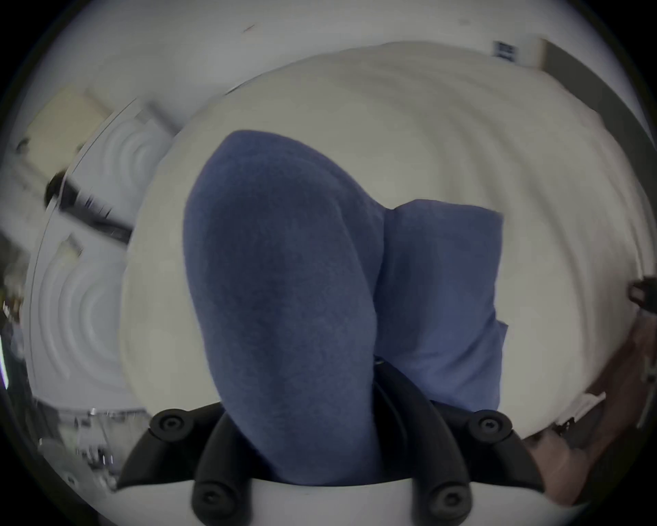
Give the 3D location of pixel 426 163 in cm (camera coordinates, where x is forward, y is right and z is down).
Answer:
(18.2, 10.9, -11.2)

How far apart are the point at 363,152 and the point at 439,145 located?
0.318 ft

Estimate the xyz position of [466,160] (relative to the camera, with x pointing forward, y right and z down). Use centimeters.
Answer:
(16.8, 16.0, -12.0)

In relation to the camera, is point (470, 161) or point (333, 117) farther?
point (333, 117)

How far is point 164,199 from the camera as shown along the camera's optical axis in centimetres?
33.1

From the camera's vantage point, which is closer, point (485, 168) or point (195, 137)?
point (485, 168)

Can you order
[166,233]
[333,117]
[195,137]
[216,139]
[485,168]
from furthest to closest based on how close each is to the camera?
1. [195,137]
2. [216,139]
3. [166,233]
4. [333,117]
5. [485,168]

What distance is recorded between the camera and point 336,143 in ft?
0.740

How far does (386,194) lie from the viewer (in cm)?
18.4

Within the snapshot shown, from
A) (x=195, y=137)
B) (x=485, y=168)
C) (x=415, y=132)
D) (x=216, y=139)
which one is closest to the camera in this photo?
(x=485, y=168)

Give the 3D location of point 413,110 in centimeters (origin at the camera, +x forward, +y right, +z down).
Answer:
(21.3, 12.6, -22.7)

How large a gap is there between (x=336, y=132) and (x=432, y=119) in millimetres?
140

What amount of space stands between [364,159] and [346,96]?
189mm

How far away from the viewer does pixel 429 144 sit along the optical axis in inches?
7.40

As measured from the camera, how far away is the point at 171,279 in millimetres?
238

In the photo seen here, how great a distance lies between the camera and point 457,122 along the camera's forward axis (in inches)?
7.35

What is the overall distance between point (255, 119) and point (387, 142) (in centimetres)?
29.9

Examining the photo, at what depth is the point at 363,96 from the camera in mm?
254

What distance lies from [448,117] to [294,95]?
1.062ft

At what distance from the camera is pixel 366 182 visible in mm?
194

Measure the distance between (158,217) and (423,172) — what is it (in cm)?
49.5

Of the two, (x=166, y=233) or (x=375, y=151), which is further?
(x=166, y=233)

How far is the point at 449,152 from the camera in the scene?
0.583 feet
